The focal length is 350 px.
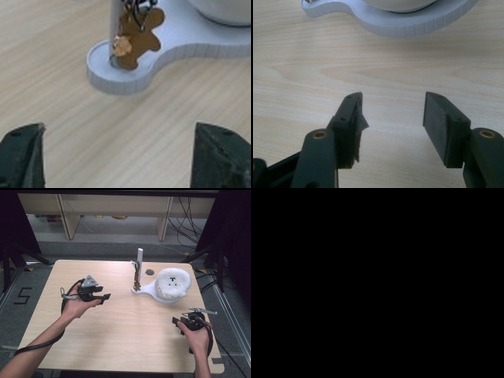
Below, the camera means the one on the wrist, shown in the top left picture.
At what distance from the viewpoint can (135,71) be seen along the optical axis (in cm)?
30.0

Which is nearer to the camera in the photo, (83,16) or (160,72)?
(160,72)

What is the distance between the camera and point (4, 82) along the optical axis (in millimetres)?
299

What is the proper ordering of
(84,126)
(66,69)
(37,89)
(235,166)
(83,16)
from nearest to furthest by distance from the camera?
(235,166) < (84,126) < (37,89) < (66,69) < (83,16)

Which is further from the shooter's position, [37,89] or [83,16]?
[83,16]

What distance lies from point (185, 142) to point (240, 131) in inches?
1.82

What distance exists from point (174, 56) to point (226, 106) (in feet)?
0.220

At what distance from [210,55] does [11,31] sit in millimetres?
196

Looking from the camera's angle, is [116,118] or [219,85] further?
[219,85]

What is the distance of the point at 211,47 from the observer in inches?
13.13

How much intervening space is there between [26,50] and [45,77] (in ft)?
0.148

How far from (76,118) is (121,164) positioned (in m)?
0.056

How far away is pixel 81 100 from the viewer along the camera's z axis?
11.45 inches

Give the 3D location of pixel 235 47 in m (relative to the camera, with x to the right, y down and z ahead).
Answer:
(0.099, -0.042, 0.334)

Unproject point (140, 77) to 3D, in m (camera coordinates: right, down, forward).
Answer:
(0.012, -0.013, 0.295)

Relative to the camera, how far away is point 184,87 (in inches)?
12.24

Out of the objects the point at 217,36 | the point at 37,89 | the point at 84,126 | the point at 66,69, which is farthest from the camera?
the point at 217,36

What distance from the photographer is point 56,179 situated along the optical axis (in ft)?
0.775

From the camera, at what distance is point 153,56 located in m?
0.315

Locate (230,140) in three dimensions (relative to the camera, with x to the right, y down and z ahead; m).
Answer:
(0.028, 0.013, 0.095)

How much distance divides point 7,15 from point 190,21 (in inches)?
7.53

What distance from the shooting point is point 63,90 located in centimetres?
29.8

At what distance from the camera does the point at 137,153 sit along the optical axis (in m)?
0.257
